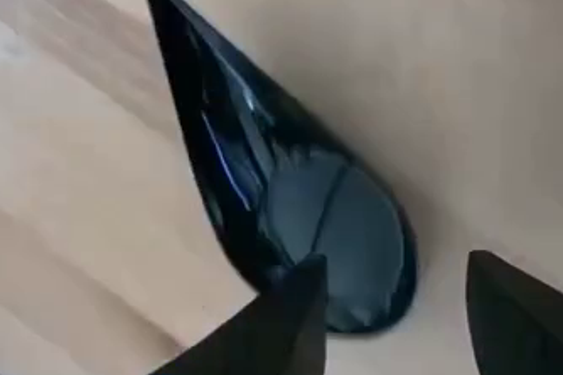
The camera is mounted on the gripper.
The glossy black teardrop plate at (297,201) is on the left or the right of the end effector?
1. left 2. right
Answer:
1. left
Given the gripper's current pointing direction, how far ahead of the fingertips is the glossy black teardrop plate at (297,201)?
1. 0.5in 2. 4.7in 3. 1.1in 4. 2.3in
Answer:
3. 1.1in
